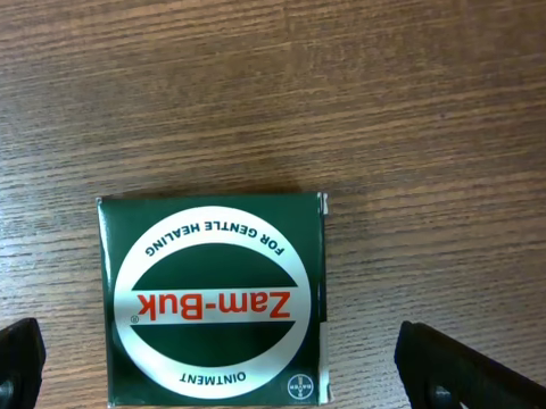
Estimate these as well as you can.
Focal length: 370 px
Q: how far to the square green box located at (214, 301) from the fingertips
A: ~1.3 centimeters.
